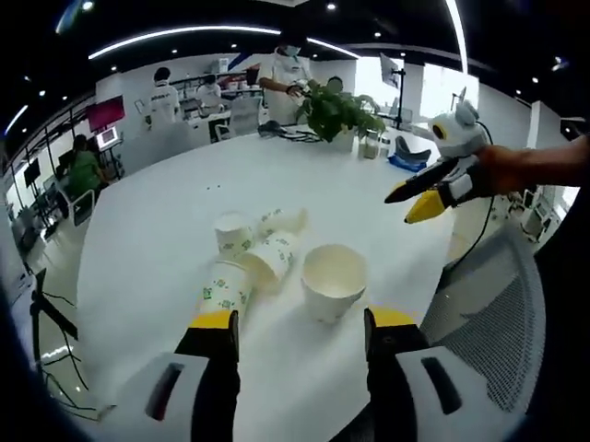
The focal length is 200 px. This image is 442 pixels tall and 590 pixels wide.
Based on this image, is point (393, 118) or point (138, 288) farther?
point (393, 118)

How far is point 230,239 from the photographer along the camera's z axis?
272 millimetres

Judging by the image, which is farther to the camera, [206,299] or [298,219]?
[298,219]

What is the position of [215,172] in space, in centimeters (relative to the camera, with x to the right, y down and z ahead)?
(-30.5, -17.7, 64.8)

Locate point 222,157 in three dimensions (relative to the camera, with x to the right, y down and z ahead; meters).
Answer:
(-0.336, -0.277, 0.777)

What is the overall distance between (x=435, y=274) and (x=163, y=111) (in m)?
2.321

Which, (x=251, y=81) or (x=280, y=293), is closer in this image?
(x=280, y=293)

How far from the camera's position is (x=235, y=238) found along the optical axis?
27.2 cm

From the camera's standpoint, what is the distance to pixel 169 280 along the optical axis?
0.916 ft

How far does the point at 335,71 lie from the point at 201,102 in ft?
14.582

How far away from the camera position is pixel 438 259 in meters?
0.326

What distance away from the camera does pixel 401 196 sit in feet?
0.953

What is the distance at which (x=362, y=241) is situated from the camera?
1.219 ft

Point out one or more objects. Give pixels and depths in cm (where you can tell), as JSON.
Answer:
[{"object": "potted plant", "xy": [333, 108], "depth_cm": 67.7}, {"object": "small upright cup", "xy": [233, 234], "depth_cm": 26.8}, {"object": "white round table", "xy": [176, 198], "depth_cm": 50.4}, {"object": "grey mesh chair", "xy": [489, 323]}]

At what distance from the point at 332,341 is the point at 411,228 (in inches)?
12.58

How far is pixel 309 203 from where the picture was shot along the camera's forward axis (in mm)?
483

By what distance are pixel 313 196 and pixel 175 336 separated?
43.8 cm

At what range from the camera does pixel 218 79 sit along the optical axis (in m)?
3.681
